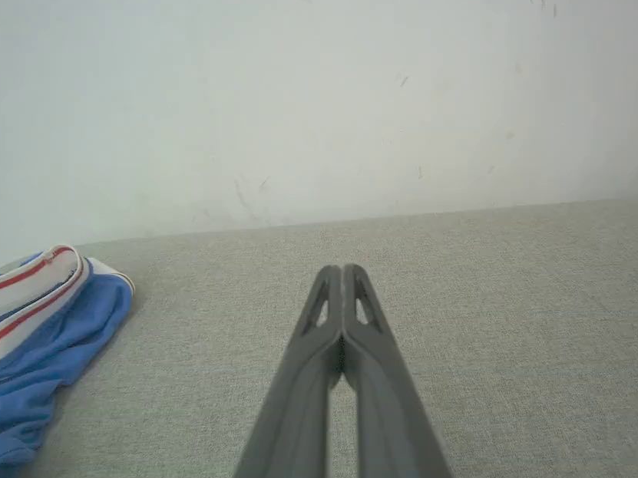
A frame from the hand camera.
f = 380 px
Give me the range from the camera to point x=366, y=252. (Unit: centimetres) 36.9 cm
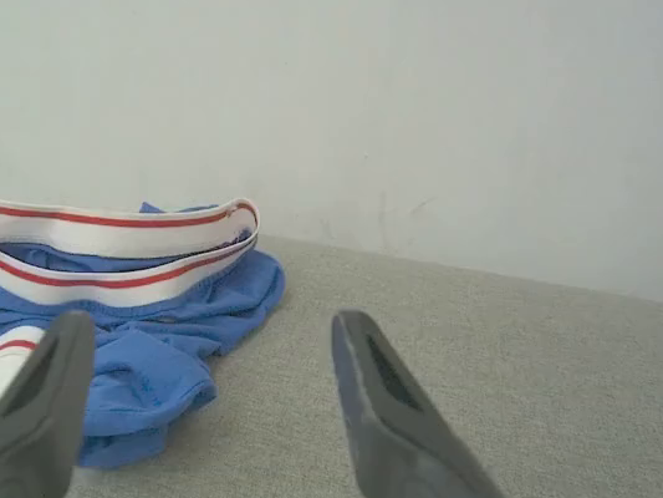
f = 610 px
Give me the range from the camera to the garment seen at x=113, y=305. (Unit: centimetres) 32.8 cm
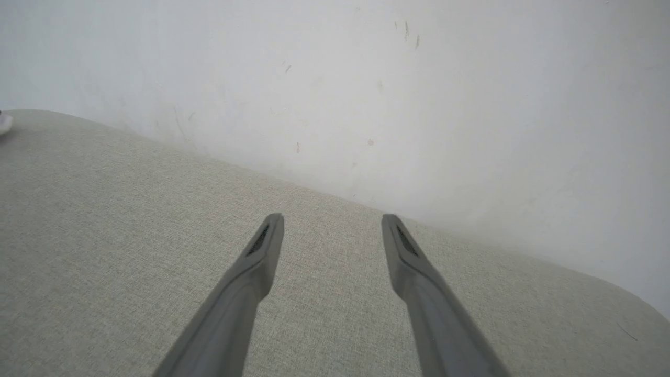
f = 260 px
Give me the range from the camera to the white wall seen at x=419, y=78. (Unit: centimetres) 34.9 cm
